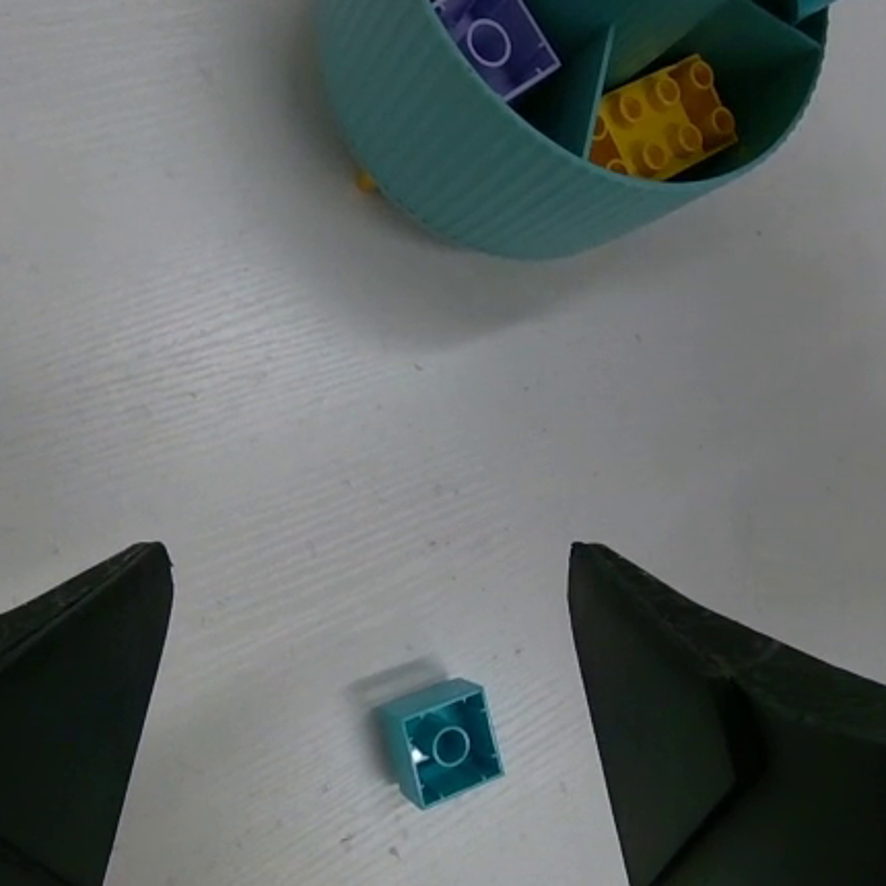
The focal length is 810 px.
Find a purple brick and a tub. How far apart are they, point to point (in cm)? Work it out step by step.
Purple brick: pixel (493, 40), depth ≈ 22.3 cm
Tub: pixel (555, 194), depth ≈ 22.8 cm
Difference in the image plane ≈ 4.5 cm
Depth difference = 22.8 − 22.3 = 0.5 cm
Distance = √(difference in the image plane² + depth difference²) = √(4.5² + 0.5²) = 4.5 cm
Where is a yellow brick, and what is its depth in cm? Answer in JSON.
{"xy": [662, 124], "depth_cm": 25.2}
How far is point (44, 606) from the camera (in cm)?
11.1
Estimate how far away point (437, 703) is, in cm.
26.5
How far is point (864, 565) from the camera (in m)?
0.370
